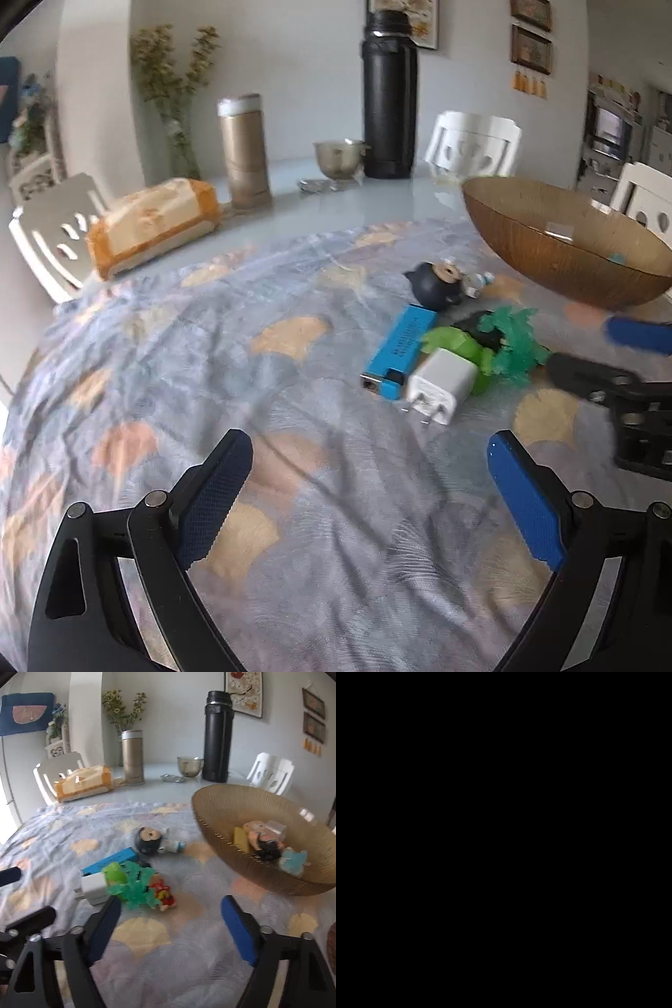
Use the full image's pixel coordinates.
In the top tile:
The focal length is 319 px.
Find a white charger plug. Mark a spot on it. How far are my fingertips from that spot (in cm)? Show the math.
Where the fingertips would meet: at (366, 428), depth ≈ 13.1 cm
White charger plug: at (441, 385), depth ≈ 15.6 cm
Ahead = object depth - fingertip depth = 15.6 - 13.1 = 2.5 cm
Right of the fingertips ≈ 3.7 cm
Down from the fingertips ≈ -1.5 cm
Straight-line distance = sqrt(ahead^2 + right^2 + down^2) = sqrt(2.5^2 + 3.7^2 + (-1.5)^2) = 4.7 cm
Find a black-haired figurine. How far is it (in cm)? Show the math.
Location: (435, 285)
Edge pixels: (427, 262), (448, 306)
Apparent span = sqrt((448 - 427)^2 + (306 - 262)^2) = 49 px
Real span ≈ 3.7 cm
Depth = focal length * real span / apparent span = 319 * 3.7 / 49 = 24.1 cm
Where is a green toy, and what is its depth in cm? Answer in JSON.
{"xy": [506, 344], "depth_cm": 17.5}
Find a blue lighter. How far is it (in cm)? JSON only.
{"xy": [400, 350], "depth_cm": 19.7}
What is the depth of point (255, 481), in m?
0.142
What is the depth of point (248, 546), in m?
0.116
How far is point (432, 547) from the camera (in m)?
0.118
